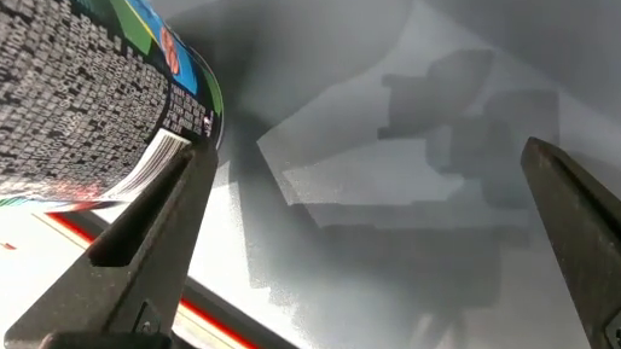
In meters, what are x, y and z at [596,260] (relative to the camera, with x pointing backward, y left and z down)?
(-0.084, -0.063, 0.019)

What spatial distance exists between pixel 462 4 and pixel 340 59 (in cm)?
5.5

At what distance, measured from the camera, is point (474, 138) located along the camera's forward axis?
148 mm

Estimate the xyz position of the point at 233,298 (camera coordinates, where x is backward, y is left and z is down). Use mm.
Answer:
(-145, 27, 45)

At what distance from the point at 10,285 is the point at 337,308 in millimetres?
126

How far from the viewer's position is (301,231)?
0.144 meters

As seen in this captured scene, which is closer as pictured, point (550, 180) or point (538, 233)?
point (550, 180)

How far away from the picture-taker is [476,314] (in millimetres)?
140

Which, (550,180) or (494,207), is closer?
(550,180)

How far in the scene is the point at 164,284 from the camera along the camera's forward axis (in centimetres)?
9.2

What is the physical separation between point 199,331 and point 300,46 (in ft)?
0.365

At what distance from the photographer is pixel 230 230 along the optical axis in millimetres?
146

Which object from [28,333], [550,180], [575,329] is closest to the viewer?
[28,333]

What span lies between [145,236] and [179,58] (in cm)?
6.0

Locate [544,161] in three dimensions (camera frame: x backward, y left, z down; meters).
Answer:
(-0.109, -0.067, -0.004)

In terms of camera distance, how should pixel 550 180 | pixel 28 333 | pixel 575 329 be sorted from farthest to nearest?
1. pixel 575 329
2. pixel 550 180
3. pixel 28 333

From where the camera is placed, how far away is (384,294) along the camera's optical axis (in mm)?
141

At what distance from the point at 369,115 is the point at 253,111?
44 millimetres

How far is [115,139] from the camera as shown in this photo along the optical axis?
3.96 inches

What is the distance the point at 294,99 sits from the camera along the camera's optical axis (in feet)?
0.491

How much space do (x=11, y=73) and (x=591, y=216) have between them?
0.385ft

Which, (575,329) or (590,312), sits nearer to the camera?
(590,312)

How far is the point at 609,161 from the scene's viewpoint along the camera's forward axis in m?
0.146
